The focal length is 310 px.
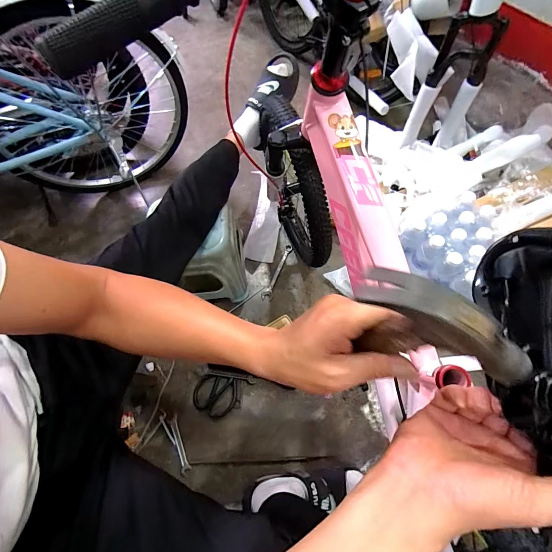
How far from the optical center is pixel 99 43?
2.662 ft

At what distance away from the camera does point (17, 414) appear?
320 millimetres

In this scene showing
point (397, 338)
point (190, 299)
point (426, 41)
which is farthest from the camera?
point (426, 41)

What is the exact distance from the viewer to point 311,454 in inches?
29.83

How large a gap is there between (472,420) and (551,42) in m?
1.893

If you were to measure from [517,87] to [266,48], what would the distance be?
1.281 meters

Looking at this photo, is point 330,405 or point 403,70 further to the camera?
point 403,70

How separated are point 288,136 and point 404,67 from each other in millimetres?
770

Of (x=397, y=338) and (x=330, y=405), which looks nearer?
(x=397, y=338)

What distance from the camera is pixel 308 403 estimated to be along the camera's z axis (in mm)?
807

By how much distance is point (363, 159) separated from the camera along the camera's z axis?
415 millimetres

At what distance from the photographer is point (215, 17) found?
1.747m

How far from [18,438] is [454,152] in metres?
1.326

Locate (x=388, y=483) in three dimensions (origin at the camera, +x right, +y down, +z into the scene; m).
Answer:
(0.086, 0.158, 0.233)

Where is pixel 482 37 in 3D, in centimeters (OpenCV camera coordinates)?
(58.8, -68.1, 87.1)

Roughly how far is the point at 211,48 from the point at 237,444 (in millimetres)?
1878

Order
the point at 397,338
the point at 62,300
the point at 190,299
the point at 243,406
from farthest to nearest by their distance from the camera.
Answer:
1. the point at 243,406
2. the point at 190,299
3. the point at 62,300
4. the point at 397,338

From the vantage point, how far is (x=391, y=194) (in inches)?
39.30

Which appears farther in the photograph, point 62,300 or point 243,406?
point 243,406

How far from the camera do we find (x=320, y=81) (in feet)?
1.277

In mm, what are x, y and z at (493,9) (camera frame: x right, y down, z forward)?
(599, -734, 844)

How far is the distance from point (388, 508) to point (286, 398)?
607 millimetres

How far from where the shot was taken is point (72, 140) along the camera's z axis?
863 mm
